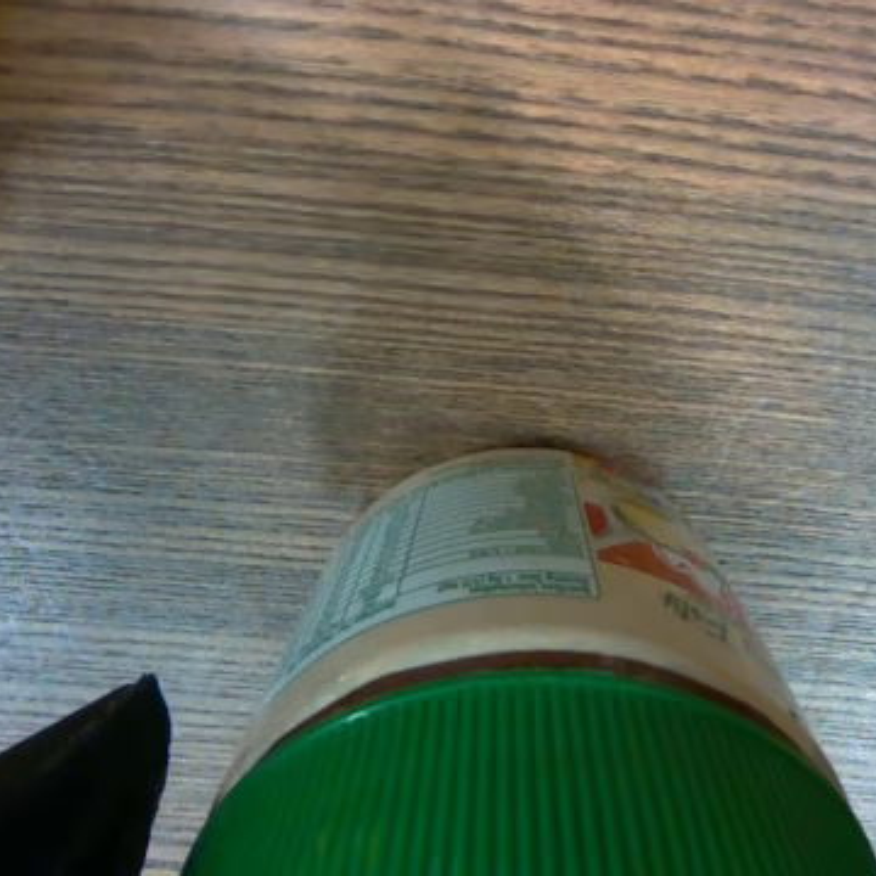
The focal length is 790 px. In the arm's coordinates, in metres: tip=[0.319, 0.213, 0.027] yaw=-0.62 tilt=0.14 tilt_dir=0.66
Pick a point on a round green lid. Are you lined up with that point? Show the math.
Round green lid: at (526, 770)
Spot straight below the gripper: (518, 577)
Gap right in the image ≈ -0.001 m
Gap up in the image ≈ 0.020 m, after correcting for the viewing angle (in raw pixels, the point is below the landing spot)
Image right, in the arm's axes = (cos(yaw), sin(yaw)) = (cos(-0.62), sin(-0.62)) = (0.814, -0.581)
Image up, in the arm's axes = (-sin(yaw), cos(yaw)) = (0.581, 0.814)
Move = gap right × image right + gap up × image up = -0.001 × (0.814, -0.581) + 0.020 × (0.581, 0.814) = (0.011, 0.017) m
Goal = tip + move = (0.319, 0.213) + (0.011, 0.017) = (0.330, 0.230) m
Distance to move = √(0.011² + 0.017²) = 0.02025 m
Lined up (within 0.02 m)? 0.02025 ≥ 0.02, so no
